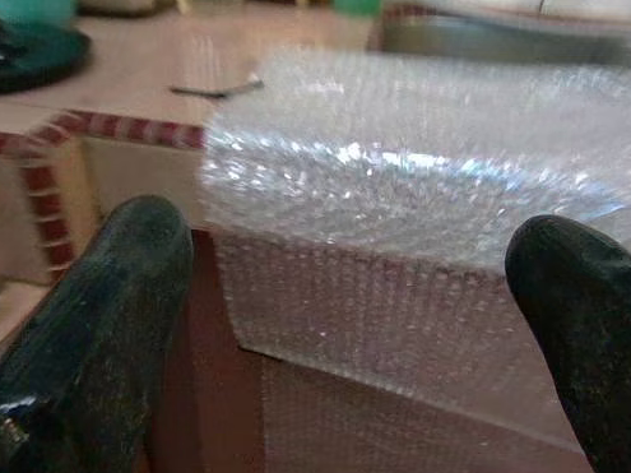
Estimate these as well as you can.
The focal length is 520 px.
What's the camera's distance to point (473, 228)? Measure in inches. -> 11.1
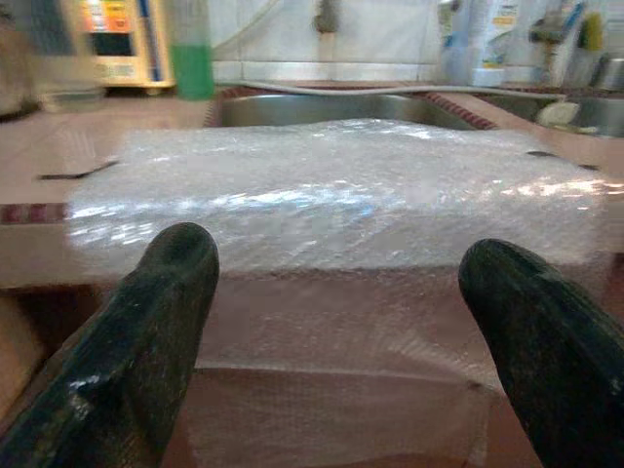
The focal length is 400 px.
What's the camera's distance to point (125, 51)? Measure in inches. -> 22.9
